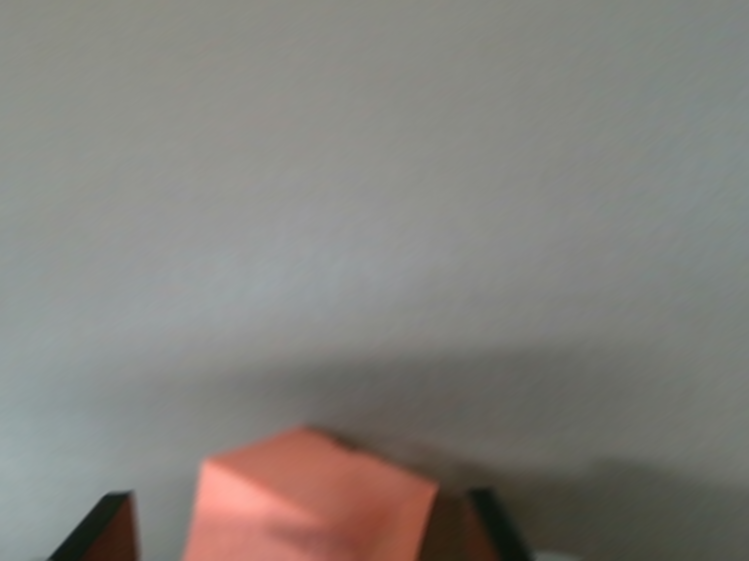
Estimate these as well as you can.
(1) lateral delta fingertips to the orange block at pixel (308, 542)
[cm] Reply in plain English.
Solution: My estimate is 0.2 centimeters to the right.
